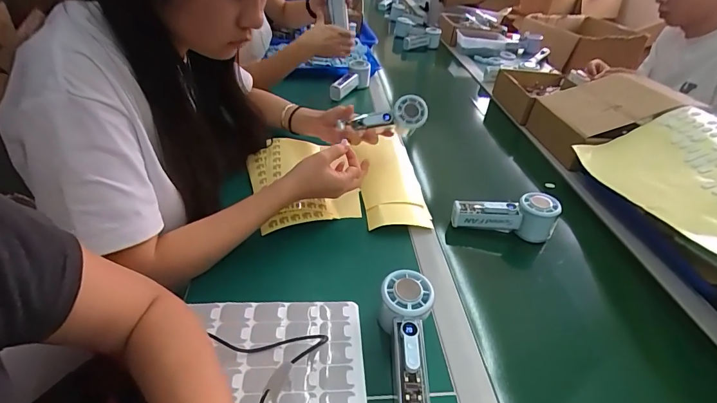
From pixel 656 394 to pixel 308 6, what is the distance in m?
1.05

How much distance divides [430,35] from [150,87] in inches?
45.48

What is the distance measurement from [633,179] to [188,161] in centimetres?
66.2

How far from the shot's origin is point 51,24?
1.266 feet

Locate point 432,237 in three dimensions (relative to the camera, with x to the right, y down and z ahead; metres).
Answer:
(0.110, 0.053, 0.569)

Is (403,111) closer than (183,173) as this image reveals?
No

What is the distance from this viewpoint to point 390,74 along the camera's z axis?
6.175ft

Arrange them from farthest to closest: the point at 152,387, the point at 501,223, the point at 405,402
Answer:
1. the point at 501,223
2. the point at 405,402
3. the point at 152,387

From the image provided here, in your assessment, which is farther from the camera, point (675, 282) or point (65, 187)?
point (675, 282)

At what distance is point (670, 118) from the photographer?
69.3 centimetres

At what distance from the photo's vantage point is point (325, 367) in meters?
0.39

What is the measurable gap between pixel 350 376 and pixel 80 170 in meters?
0.33

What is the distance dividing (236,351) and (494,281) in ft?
1.44

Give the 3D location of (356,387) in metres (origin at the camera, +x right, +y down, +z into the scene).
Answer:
(-0.002, 0.183, 0.380)

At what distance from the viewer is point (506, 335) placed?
2.235ft

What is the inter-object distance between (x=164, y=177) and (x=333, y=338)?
0.28 metres

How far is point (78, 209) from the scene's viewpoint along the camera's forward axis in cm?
38.3

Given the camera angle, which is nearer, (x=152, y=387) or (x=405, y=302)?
(x=152, y=387)

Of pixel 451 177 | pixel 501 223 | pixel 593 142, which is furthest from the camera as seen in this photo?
pixel 451 177

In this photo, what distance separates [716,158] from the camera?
59.8 centimetres

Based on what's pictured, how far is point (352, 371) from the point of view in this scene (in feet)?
1.29

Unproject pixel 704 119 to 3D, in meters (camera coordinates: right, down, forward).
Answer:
(0.597, -0.142, 0.666)

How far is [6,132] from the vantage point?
0.40 meters
